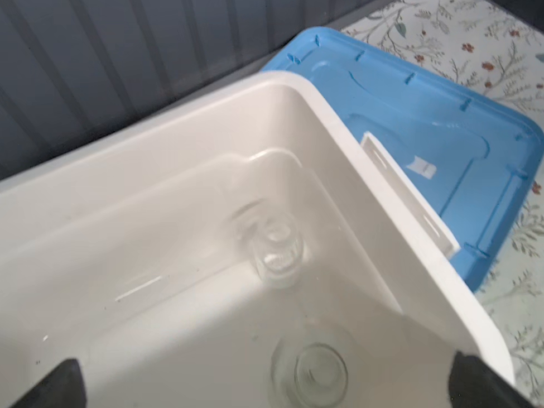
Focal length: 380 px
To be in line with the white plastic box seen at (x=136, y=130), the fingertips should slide 87 millimetres to the left.
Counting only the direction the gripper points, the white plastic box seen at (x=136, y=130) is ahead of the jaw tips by 180 millimetres.
